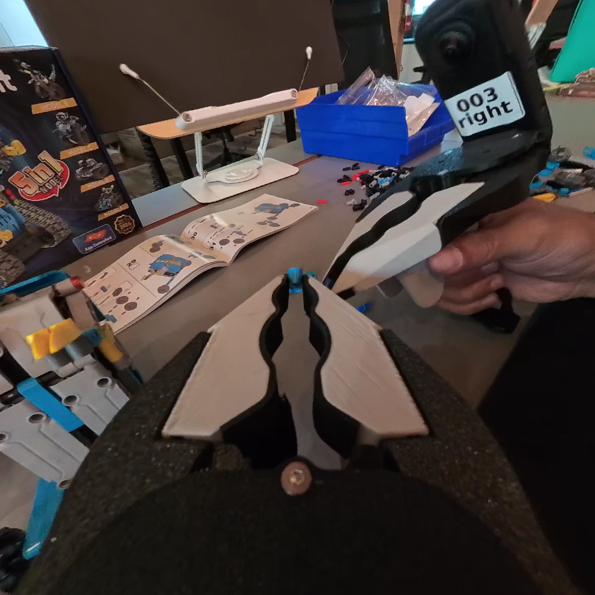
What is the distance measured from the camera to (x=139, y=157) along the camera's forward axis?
10.585 ft

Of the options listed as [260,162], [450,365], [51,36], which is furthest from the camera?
[260,162]

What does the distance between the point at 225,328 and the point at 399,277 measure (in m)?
0.105

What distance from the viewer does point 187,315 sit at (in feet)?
0.947

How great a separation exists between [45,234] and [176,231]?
0.159 metres

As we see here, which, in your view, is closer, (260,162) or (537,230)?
(537,230)

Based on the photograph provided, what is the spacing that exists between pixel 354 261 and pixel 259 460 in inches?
5.56

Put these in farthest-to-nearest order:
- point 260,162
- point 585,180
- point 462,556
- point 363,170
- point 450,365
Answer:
point 260,162 > point 363,170 > point 585,180 > point 450,365 > point 462,556

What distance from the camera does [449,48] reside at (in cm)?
15.4

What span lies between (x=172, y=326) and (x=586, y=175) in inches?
23.21

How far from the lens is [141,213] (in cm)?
51.1

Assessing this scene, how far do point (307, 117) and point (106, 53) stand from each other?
381 mm

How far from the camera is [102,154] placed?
37.9 cm

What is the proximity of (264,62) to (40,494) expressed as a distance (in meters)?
0.589

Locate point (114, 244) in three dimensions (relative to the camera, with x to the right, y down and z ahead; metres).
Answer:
(-0.292, -0.085, 0.437)

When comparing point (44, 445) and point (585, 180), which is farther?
point (585, 180)

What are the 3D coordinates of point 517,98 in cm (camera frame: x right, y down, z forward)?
(12.8, -11.5, 15.9)

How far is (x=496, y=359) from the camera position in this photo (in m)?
0.209

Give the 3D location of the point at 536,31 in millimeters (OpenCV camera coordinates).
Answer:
(1014, -1126, 1162)

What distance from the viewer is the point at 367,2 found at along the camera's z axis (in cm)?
141.1

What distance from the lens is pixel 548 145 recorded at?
0.498ft

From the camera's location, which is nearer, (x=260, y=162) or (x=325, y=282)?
(x=325, y=282)

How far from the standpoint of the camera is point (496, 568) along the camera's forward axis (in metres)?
0.040
